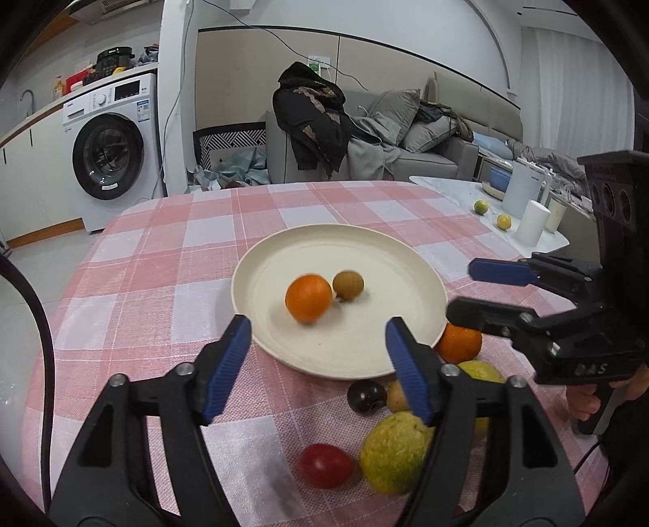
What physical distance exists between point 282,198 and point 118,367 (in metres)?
0.36

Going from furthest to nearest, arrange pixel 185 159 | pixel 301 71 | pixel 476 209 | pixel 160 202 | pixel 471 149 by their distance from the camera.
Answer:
pixel 471 149 → pixel 185 159 → pixel 301 71 → pixel 476 209 → pixel 160 202

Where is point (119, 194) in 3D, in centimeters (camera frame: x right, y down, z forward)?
(-103.9, -31.9, 96.4)

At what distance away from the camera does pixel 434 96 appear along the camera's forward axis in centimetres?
173.0

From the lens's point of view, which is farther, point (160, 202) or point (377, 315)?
point (160, 202)

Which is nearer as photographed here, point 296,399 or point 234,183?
point 296,399

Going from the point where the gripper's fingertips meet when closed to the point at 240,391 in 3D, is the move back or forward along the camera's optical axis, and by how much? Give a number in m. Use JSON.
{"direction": "forward", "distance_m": 0.020}

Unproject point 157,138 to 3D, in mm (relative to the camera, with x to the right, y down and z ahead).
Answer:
(-841, -615, 999)

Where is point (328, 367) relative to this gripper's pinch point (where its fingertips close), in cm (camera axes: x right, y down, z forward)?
(0.8, 4.8, 3.9)

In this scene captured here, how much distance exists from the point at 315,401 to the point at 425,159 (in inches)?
58.73

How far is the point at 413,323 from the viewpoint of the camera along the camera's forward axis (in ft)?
0.68

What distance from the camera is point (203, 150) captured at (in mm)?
1509

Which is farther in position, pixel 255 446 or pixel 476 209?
pixel 476 209

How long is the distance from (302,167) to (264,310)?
36.78 inches

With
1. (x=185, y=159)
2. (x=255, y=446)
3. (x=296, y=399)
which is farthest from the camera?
(x=185, y=159)

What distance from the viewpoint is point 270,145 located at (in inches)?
57.25

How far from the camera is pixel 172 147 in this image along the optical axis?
1.05m

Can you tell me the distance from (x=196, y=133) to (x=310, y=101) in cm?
95.6

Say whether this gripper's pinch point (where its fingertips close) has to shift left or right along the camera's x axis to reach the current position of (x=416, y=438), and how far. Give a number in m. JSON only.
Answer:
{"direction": "right", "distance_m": 0.049}

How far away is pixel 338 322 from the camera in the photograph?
0.21 metres

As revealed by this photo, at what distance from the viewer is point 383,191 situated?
48.8 centimetres

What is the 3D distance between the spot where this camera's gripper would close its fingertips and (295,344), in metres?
0.07

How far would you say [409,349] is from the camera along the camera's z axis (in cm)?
8.7

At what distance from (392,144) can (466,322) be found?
4.362ft

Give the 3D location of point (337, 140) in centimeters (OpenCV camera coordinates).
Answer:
(8.4, -51.0, 101.8)

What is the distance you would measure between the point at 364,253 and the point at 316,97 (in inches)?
40.24

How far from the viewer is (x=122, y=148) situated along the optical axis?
0.99 meters
